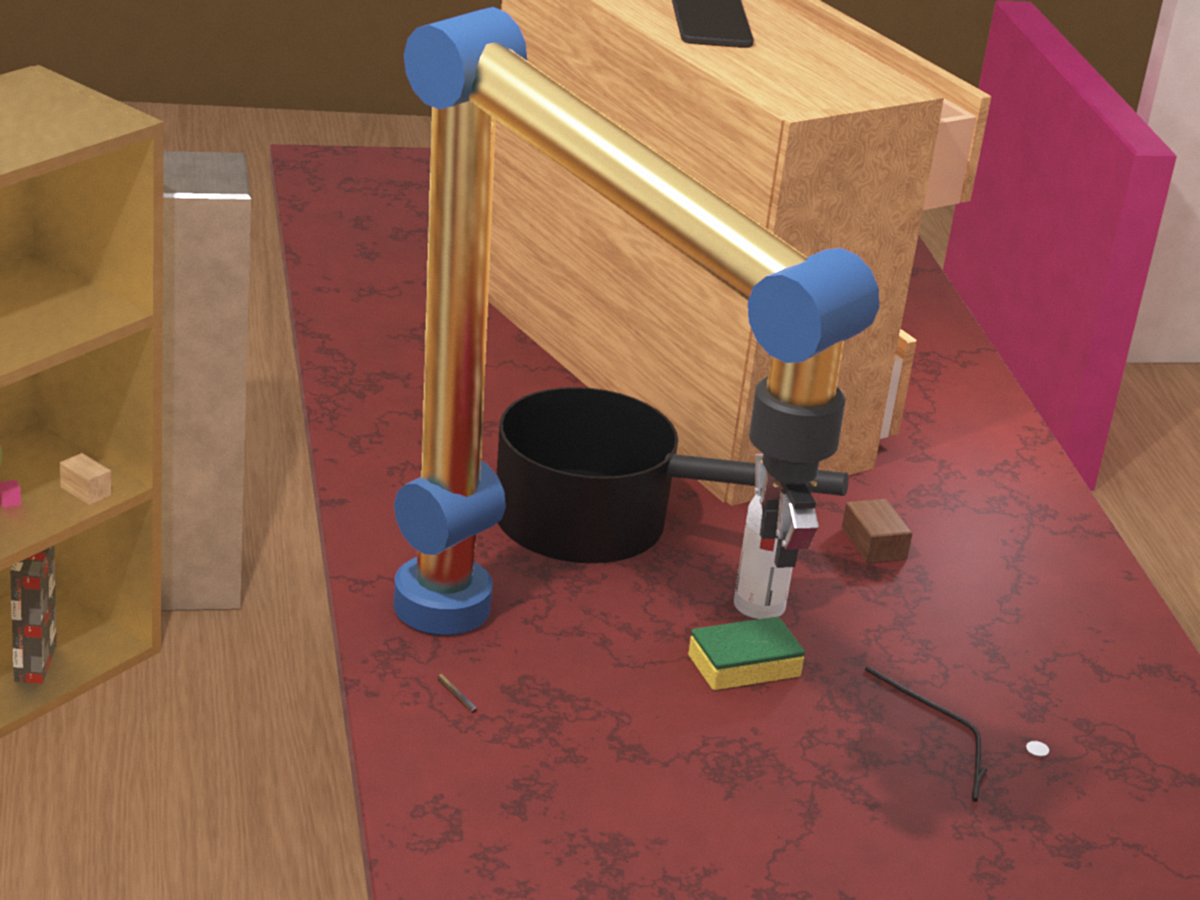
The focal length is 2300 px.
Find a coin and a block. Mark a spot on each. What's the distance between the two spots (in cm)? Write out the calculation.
Coin: pixel (1037, 749), depth ≈ 196.5 cm
Block: pixel (876, 530), depth ≈ 218.8 cm
Gap across the image ≈ 21.1 cm
Depth gap = 218.8 - 196.5 = 22.3 cm
Total distance = √(gap across the image² + depth gap²) = √(21.1² + 22.3²) = 30.7 cm
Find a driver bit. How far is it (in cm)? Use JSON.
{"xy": [457, 693], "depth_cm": 194.5}
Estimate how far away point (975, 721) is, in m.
1.99
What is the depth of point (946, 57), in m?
4.93
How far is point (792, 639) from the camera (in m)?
2.02
